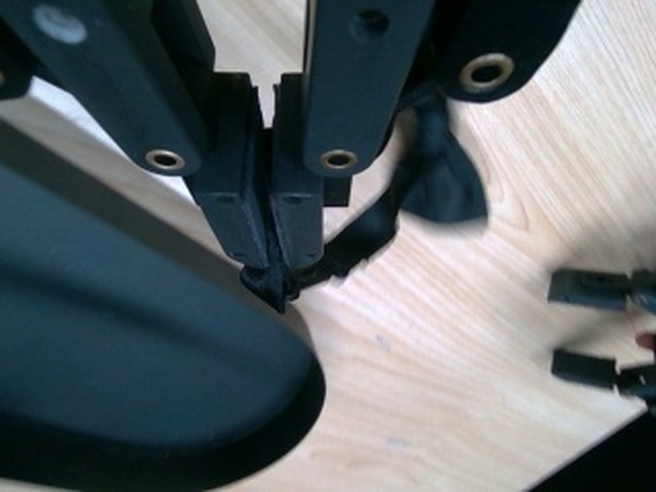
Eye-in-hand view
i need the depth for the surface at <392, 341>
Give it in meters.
~0.282 m
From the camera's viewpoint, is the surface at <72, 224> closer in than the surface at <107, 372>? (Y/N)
Y
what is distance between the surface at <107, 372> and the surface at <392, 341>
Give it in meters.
~0.165 m
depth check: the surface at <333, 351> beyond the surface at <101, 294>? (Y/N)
Y
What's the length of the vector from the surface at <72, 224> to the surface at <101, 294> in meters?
~0.039 m
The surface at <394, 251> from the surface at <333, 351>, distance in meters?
~0.077 m
